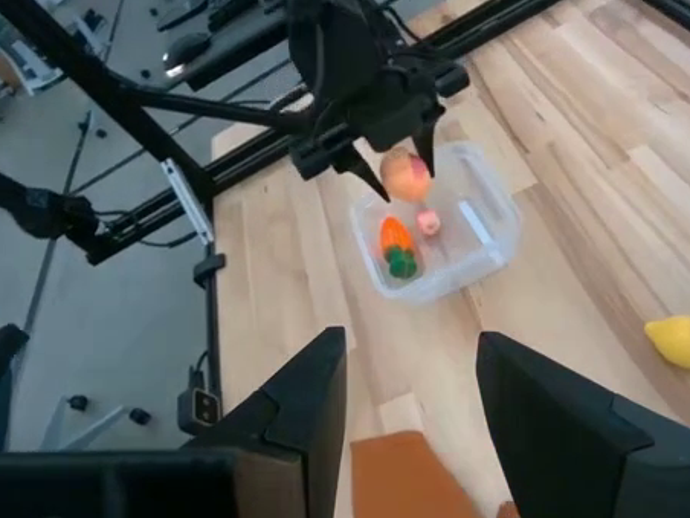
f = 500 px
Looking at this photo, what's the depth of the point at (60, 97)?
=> Roughly 454.8 centimetres
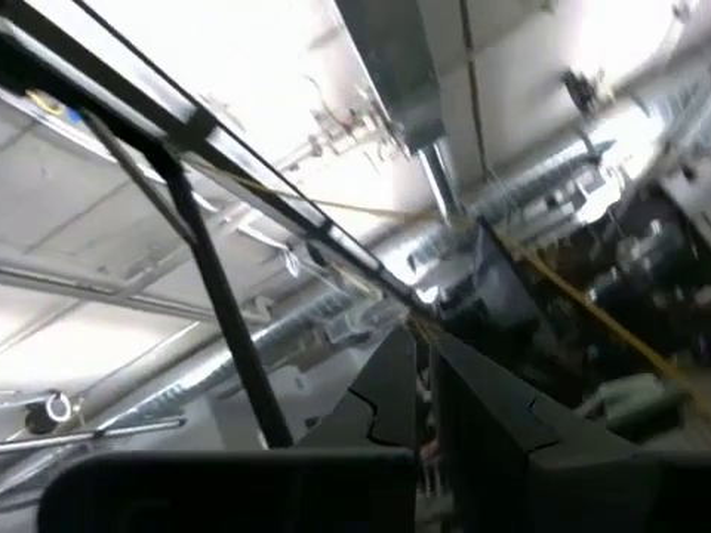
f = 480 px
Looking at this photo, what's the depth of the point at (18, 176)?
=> Roughly 249.2 centimetres
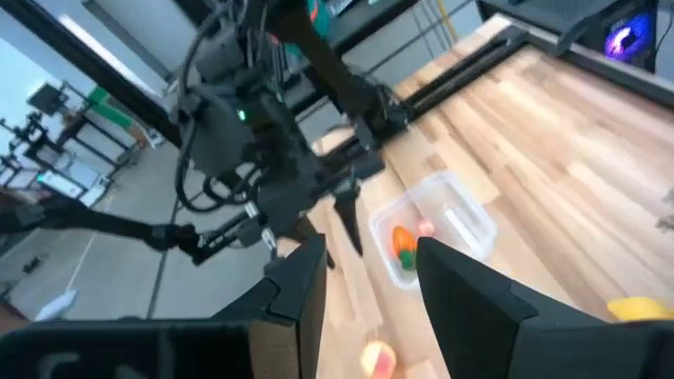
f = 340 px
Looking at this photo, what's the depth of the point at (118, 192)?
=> Roughly 501.2 centimetres
